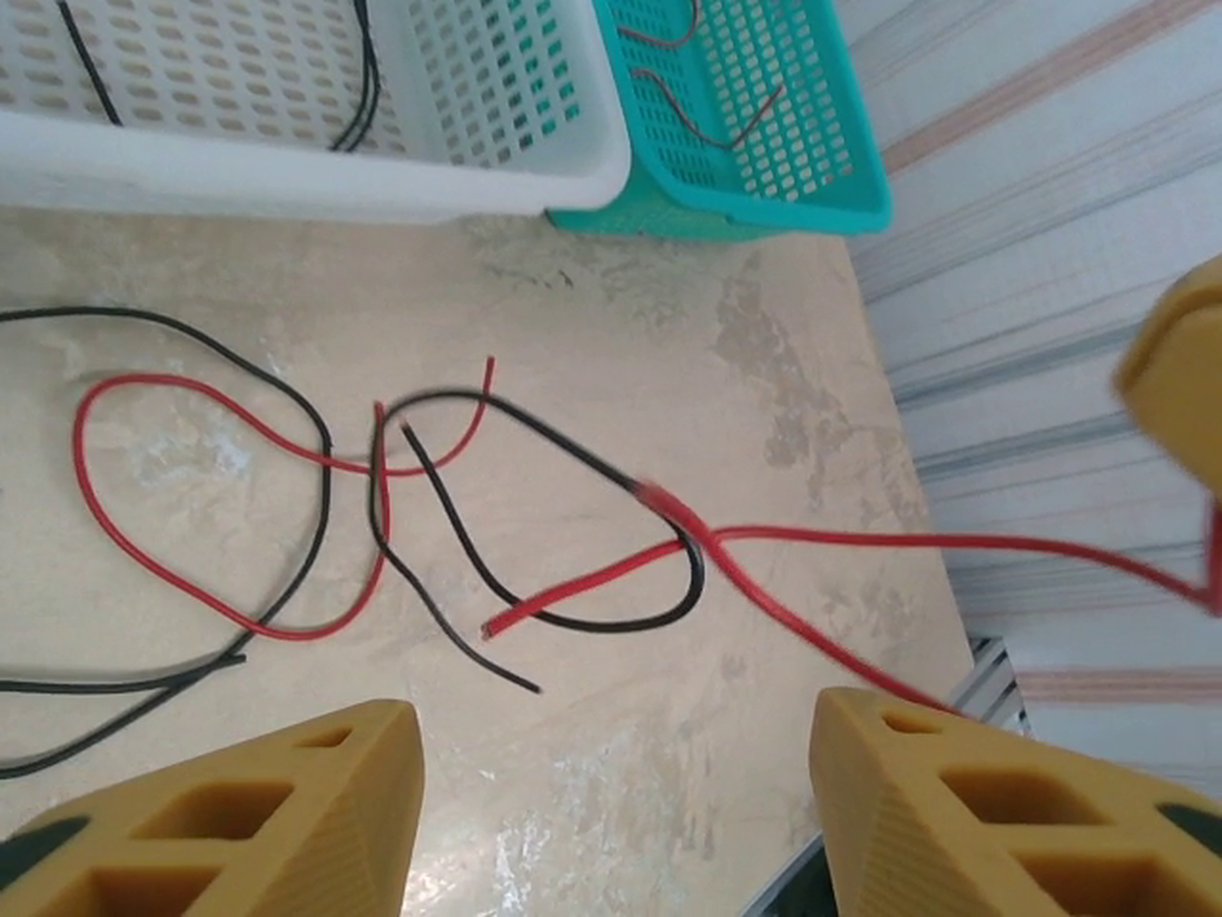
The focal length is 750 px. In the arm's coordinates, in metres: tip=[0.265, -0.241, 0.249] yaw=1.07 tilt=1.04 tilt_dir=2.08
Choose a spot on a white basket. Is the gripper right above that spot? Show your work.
White basket: pixel (499, 119)
Where the gripper would land: (162, 725)
Gap right in the picture ≈ 0.078 m
Gap up in the picture ≈ 0.273 m
Picture right, in the arm's axes = (cos(yaw), sin(yaw)) = (cos(1.07), sin(1.07)) = (0.480, 0.877)
Picture up, in the arm's axes = (-sin(yaw), cos(yaw)) = (-0.877, 0.480)
Move = gap right × picture right + gap up × picture up = 0.078 × (0.480, 0.877) + 0.273 × (-0.877, 0.480) = (-0.202, 0.199) m
Target = tip + move = (0.265, -0.241) + (-0.202, 0.199) = (0.063, -0.042) m
Length of the move = √((-0.202)² + 0.199²) = 0.284 m
Lined up (within 0.02 m)? 0.284 ≥ 0.02, so no
